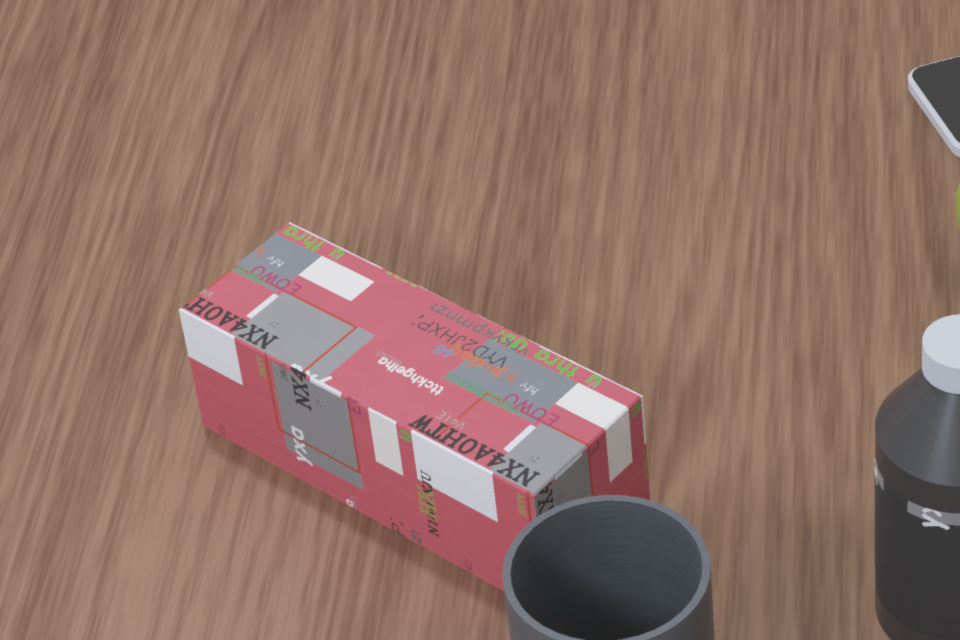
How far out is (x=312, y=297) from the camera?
1271 mm

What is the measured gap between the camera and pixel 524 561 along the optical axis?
1109 mm

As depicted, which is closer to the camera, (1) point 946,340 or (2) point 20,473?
(1) point 946,340

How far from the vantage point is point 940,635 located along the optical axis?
3.830 feet

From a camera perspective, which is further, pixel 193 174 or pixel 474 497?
pixel 193 174

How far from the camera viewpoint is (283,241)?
1.300 metres

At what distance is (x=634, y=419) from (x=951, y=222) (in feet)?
0.803

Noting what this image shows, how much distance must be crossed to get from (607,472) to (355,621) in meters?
0.121

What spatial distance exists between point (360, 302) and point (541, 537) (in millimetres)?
192

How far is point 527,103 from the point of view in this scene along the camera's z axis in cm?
147.4

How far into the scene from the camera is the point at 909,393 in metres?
1.123

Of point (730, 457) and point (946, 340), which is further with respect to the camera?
point (730, 457)

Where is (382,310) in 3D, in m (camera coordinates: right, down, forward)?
(-0.041, -0.004, 1.260)

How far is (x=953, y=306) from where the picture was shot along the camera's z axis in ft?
4.379

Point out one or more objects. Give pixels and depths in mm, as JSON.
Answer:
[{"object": "box", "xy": [405, 400], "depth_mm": 1217}]

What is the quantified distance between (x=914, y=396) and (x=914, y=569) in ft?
0.245

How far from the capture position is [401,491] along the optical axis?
4.057ft

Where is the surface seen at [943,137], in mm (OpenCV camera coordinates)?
(222, -87, 1421)
